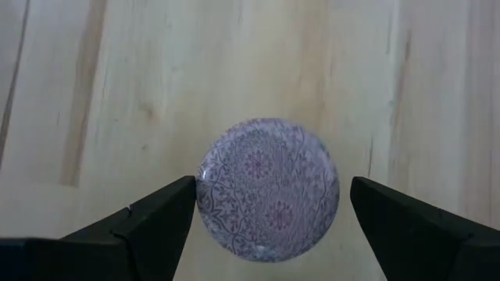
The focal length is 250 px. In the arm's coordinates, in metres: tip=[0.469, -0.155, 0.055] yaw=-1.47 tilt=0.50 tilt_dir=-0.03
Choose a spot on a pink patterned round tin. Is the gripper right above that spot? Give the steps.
Pink patterned round tin: at (268, 187)
Spot straight below the gripper: (275, 187)
Error right in the image ≈ -0.004 m
Error up in the image ≈ 0.000 m
Image right, in the arm's axes = (cos(yaw), sin(yaw)) = (cos(-1.47), sin(-1.47)) = (0.101, -0.995)
Image up, in the arm's axes = (-sin(yaw), cos(yaw)) = (0.995, 0.101)
Move = error right × image right + error up × image up = -0.004 × (0.101, -0.995) + 0.000 × (0.995, 0.101) = (0.000, 0.004) m
Goal = tip + move = (0.469, -0.155) + (0.000, 0.004) = (0.469, -0.151) m
Length of the move = √(0.000² + 0.004²) = 0.004 m
Lined up (within 0.02 m)? 0.004 < 0.02, so yes
